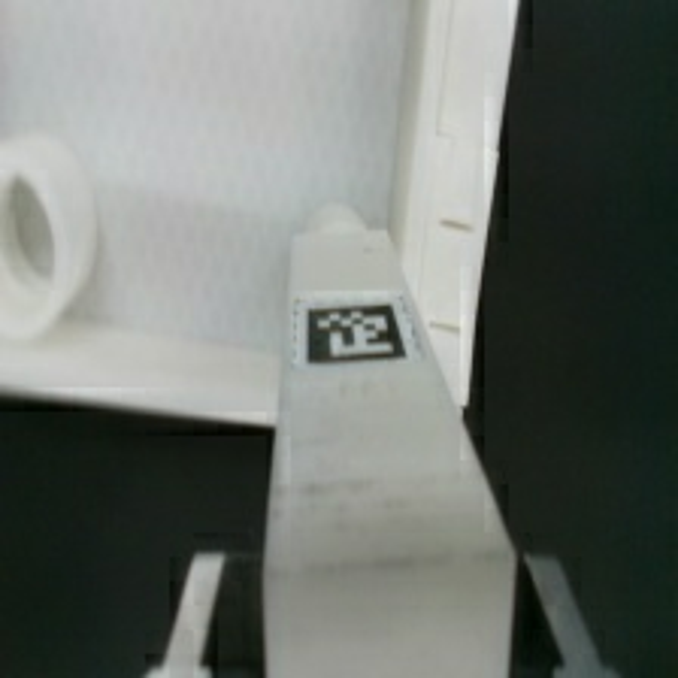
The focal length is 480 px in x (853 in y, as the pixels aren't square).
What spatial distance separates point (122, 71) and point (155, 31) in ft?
0.045

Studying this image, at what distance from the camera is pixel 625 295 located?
19.8 cm

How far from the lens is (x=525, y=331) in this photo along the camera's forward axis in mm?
196

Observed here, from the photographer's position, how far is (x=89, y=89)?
0.536 feet

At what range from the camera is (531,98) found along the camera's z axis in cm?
18.1

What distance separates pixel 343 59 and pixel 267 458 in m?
0.092

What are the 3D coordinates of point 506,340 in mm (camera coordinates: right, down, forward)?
(67, 2, 195)

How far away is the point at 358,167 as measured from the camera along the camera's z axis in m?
0.176

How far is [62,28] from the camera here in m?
0.159

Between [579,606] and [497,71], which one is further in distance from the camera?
[579,606]

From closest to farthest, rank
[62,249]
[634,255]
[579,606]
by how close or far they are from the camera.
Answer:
[62,249], [634,255], [579,606]

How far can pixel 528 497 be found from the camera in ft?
0.683

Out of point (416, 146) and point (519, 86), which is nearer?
point (416, 146)

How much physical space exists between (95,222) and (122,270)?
0.042 ft

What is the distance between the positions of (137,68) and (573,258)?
0.169 m

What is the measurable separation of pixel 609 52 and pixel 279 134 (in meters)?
0.125

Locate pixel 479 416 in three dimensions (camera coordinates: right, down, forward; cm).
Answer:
(5.7, 1.9, 20.0)

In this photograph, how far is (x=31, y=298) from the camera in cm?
16.2

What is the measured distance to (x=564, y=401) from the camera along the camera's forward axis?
0.202 meters

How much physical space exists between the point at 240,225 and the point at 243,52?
0.034 m

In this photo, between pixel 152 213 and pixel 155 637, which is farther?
pixel 155 637

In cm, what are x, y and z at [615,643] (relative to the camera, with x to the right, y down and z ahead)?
(12.8, 8.2, 22.5)

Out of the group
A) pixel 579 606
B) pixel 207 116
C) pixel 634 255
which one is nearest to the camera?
pixel 207 116
